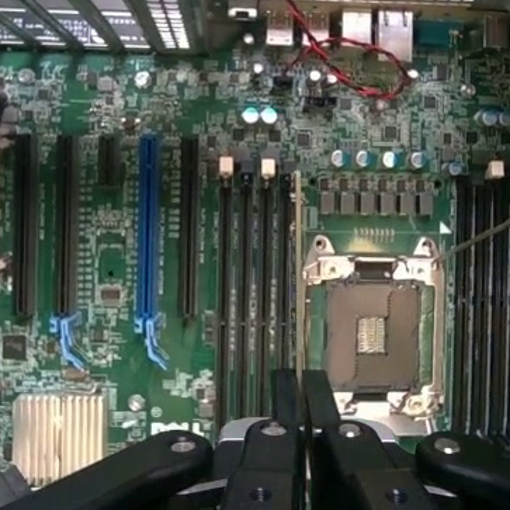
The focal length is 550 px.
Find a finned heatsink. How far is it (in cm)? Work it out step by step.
Pixel: (56, 433)
Edge pixels: (13, 439), (106, 439)
Size in the image = 106 - 13 = 93 px
Actual size ≈ 4.6 cm
Depth = focal length · actual size / size in the image = 550 · 4.6 / 93 = 27.2 cm
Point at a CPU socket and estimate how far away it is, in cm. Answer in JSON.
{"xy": [371, 328], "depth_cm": 28.9}
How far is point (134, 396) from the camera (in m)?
0.283
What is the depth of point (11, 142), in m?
0.274
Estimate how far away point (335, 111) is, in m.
0.290
